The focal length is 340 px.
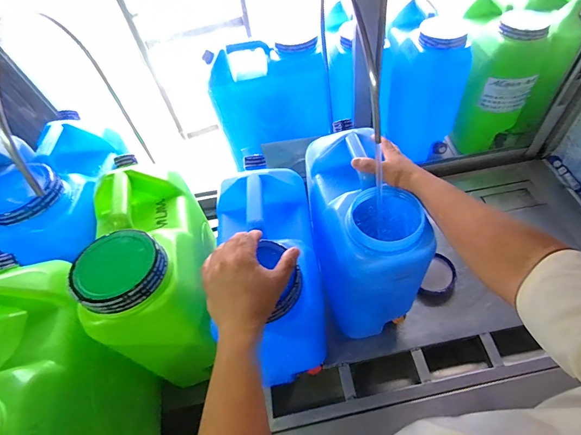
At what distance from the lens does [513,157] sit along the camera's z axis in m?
1.007

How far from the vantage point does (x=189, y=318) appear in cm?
56.7

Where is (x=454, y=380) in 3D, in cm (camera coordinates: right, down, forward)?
(35.5, 35.1, 70.5)

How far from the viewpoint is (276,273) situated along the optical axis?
0.442 m

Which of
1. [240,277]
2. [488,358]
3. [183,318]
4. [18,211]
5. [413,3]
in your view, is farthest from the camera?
[413,3]

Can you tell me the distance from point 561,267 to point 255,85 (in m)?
0.796

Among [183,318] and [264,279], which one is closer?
[264,279]

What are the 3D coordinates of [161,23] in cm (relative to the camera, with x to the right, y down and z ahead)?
(-40.1, -61.3, 113.2)

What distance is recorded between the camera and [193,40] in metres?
1.211

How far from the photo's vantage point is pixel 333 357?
2.594 ft

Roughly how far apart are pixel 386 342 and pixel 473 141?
70.5 cm

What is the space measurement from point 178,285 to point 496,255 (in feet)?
1.446

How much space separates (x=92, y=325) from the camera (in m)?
0.509

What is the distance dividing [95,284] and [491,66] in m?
0.992

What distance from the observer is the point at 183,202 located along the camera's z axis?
67.2cm

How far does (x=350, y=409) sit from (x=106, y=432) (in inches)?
17.42

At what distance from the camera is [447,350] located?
32.04 inches

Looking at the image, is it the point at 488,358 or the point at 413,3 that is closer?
the point at 488,358

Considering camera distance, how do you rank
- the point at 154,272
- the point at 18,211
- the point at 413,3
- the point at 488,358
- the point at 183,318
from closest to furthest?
the point at 154,272
the point at 183,318
the point at 18,211
the point at 488,358
the point at 413,3

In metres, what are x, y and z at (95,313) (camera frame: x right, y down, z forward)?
(-0.261, 0.130, 0.494)

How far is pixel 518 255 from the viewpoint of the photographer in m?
0.372

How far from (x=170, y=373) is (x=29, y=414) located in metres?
0.253
